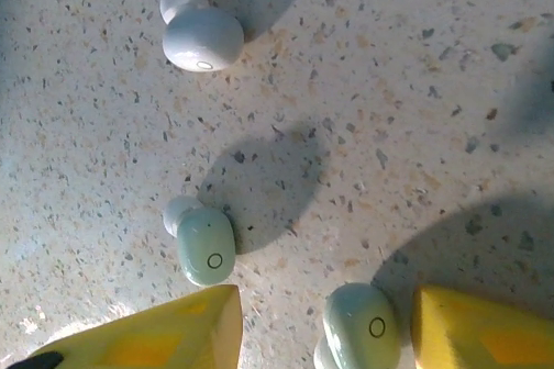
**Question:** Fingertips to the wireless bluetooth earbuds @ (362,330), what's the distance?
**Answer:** Approximately 0.9 cm

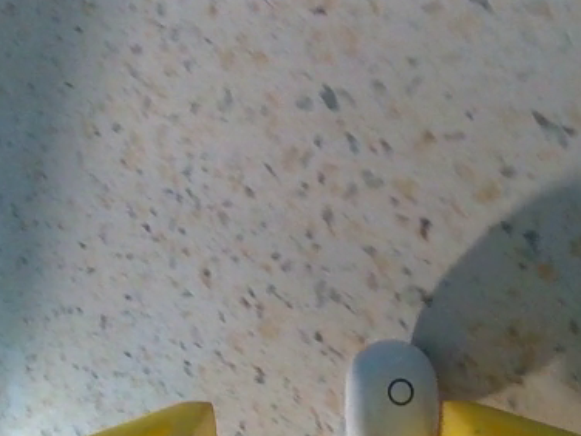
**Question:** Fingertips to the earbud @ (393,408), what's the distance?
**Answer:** Approximately 1.1 cm

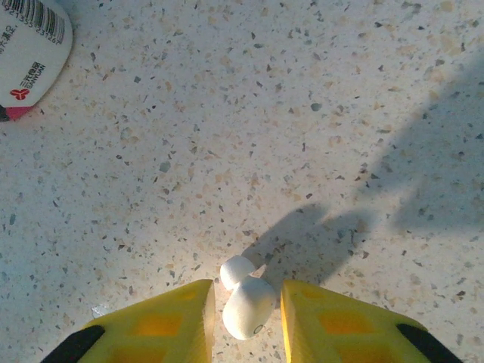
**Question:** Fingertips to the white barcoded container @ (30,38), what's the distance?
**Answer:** Approximately 12.5 cm

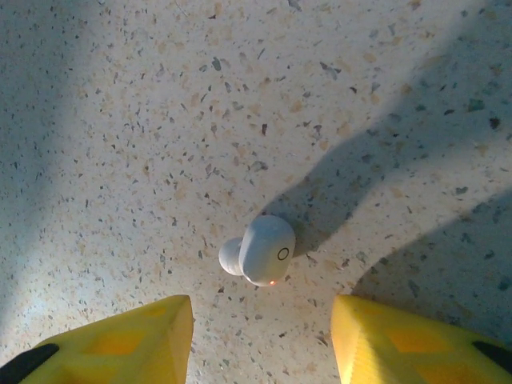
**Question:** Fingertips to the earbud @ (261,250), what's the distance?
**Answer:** Approximately 2.0 cm

